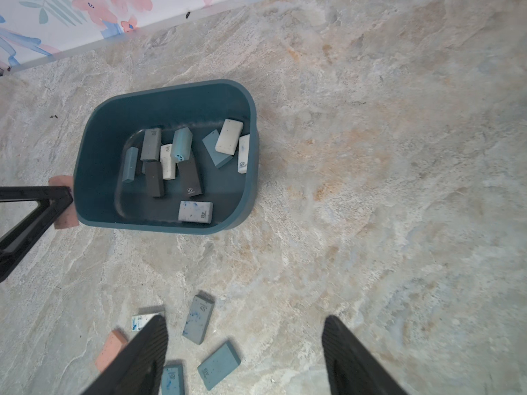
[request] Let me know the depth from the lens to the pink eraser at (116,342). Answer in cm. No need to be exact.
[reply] 30 centimetres
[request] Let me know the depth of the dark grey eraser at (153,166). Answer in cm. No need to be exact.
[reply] 32 centimetres
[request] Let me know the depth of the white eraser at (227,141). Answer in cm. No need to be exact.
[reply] 30 centimetres
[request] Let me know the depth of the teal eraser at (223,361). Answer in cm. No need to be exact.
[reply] 25 centimetres
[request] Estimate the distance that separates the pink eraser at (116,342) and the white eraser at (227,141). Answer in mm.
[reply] 276 millimetres
